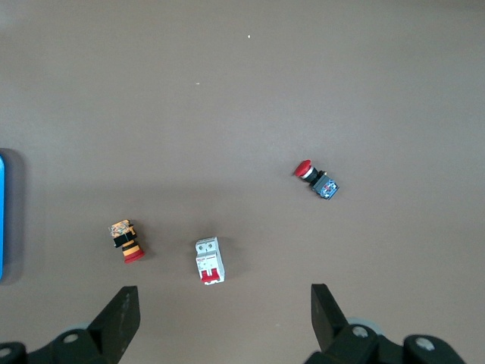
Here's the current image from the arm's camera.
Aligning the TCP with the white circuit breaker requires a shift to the left.
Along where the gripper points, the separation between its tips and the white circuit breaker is 33.1 centimetres.
